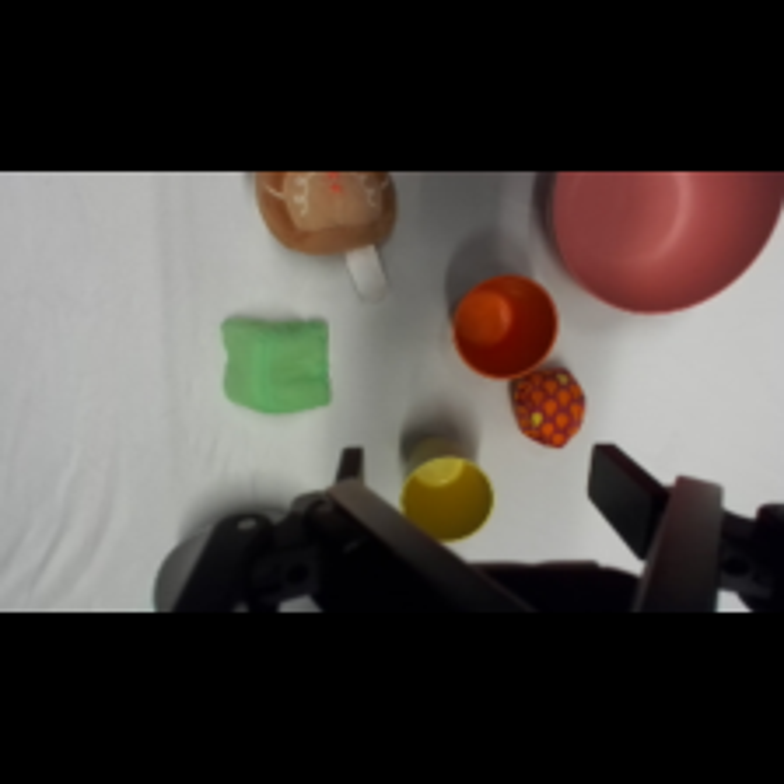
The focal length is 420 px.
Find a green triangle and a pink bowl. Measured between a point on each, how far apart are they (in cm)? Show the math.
Green triangle: at (278, 362), depth: about 36.4 cm
Pink bowl: at (656, 236), depth: about 37.5 cm
Gap in the image plane: about 35.1 cm
Depth gap = 37.5 - 36.4 = 1.1 cm
Distance = sqrt(gap in the image plane^2 + depth gap^2) = sqrt(35.1^2 + 1.1^2) = 35.1 cm
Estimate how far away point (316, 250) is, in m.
0.33
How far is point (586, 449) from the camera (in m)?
0.43
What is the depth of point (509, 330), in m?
0.39
